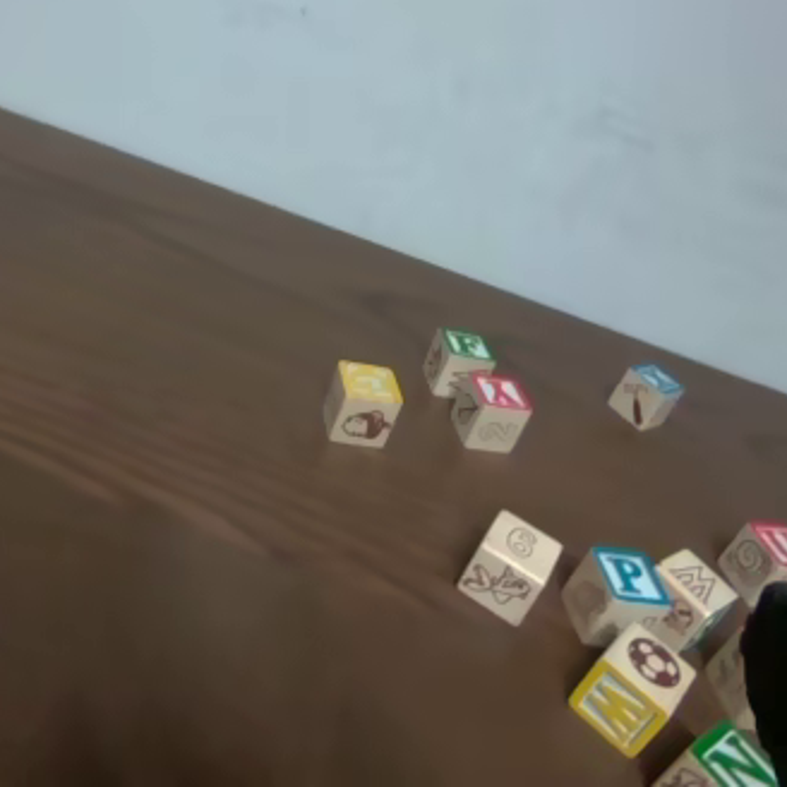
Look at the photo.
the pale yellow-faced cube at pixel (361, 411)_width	0.04 metres
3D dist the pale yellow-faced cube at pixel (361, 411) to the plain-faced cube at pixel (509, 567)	0.11 metres
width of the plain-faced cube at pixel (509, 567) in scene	0.03 metres
